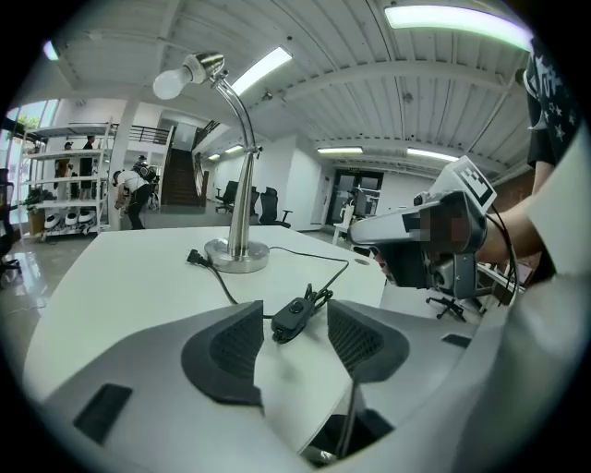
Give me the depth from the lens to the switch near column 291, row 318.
Somewhere near 12.6 cm.
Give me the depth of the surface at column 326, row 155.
Somewhere near 405.9 cm.
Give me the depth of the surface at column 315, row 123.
Somewhere near 266.5 cm.
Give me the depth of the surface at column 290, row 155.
Somewhere near 328.8 cm.
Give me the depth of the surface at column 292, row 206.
Somewhere near 372.5 cm.
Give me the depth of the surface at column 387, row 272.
Somewhere near 16.4 cm.
